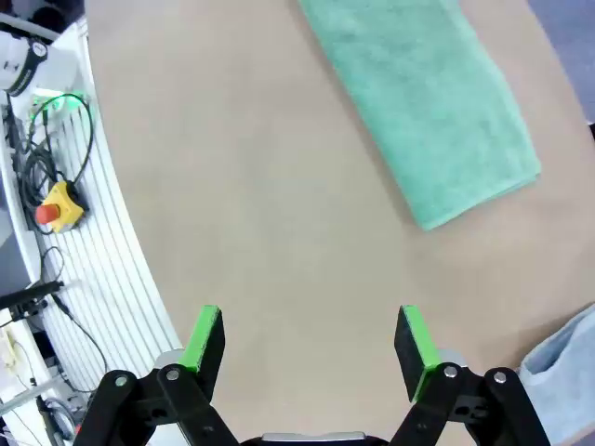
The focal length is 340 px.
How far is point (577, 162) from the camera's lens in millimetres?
299

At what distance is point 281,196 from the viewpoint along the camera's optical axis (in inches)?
14.62

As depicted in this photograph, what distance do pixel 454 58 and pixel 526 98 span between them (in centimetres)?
9.9

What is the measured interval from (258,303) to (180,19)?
0.389 meters

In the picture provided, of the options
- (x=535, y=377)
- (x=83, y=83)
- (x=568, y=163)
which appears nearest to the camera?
(x=535, y=377)

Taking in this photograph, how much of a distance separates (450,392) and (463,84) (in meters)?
0.342

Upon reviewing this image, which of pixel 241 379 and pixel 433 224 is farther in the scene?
pixel 241 379

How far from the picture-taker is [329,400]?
1.253 ft

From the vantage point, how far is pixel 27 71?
443 mm

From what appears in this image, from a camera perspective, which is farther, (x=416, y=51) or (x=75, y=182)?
(x=75, y=182)

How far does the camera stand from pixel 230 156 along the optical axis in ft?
1.242

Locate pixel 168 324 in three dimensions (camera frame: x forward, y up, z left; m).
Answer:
(0.574, -0.174, 0.240)

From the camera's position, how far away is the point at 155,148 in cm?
39.7

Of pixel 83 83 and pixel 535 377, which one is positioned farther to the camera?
pixel 83 83

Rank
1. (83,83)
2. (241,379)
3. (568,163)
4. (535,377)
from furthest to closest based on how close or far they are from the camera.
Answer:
(83,83) → (241,379) → (568,163) → (535,377)

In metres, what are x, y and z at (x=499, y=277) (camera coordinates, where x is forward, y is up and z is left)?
(0.331, -0.053, -0.226)

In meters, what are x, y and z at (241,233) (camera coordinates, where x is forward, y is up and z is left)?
(0.384, -0.004, 0.067)

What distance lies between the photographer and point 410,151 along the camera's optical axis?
1.109ft

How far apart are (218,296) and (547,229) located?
40.2cm

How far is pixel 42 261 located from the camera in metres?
0.636

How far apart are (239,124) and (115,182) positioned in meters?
0.345

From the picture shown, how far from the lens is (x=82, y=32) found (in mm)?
564

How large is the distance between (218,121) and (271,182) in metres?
0.100
